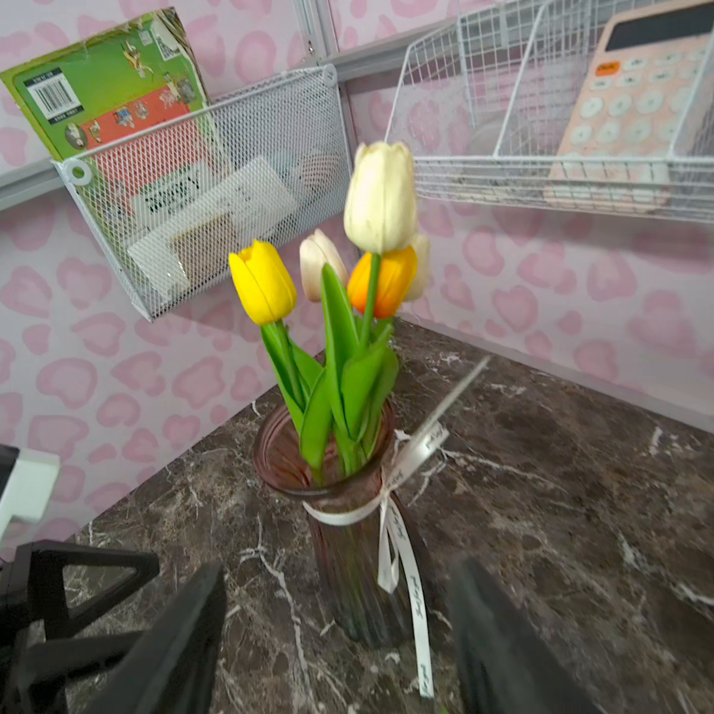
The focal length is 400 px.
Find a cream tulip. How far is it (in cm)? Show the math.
Position in the image: (379, 199)
Opposite edges: (347, 198), (415, 198)
Size in the image = 415 − 347 = 68 px
Physical size ≈ 3.1 cm
Distance from the camera = focal length × physical size ÷ size in the image = 400 × 3.1 ÷ 68 = 18.2 cm
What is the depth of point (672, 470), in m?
0.405
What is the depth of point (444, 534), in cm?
42.1
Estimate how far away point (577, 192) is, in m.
0.314
